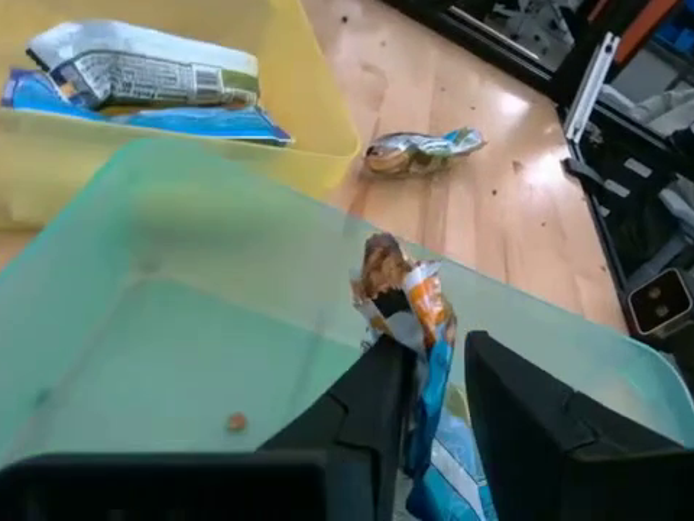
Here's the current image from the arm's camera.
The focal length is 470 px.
Measured from the camera, the spot at 206,365 is 7.7 inches away.
Measured from the camera, the spot at 81,35 is 9.0 inches away.
The segment joining the spot at 151,371 and the spot at 327,129 has a length of 5.6 inches.
The spot at 327,129 sits 9.7 inches from the camera.
From the lens, the spot at 612,196 is about 27.7 inches away.
Of the spot at 557,411 and the spot at 461,287, the one nearer the lens is the spot at 557,411.
The camera sees the spot at 151,371 at a depth of 7.3 inches.
